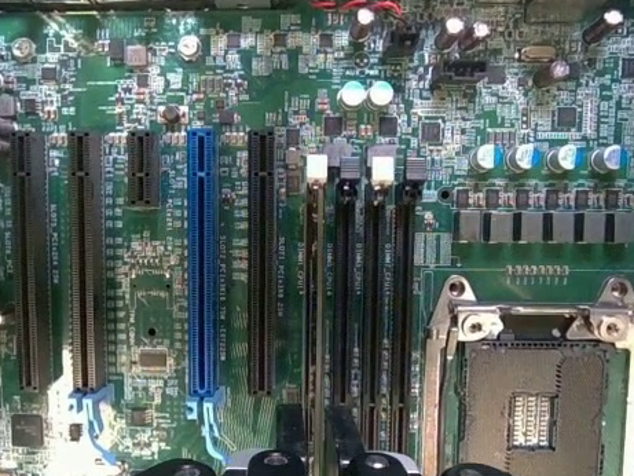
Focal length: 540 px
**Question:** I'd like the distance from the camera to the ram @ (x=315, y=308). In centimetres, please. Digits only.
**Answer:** 18.8

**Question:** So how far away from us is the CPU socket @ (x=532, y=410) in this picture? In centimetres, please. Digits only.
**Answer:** 19.3

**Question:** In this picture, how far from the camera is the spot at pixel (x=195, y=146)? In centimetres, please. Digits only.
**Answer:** 17.9

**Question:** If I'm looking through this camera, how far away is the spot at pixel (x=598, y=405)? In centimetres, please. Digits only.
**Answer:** 19.5

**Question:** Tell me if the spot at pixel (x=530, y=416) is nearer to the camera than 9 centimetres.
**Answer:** no

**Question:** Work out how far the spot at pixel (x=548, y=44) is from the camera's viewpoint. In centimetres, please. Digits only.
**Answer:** 19.3

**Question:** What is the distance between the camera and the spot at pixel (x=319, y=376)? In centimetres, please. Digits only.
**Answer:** 18.6

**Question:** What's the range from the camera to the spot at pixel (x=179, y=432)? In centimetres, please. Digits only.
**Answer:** 18.8

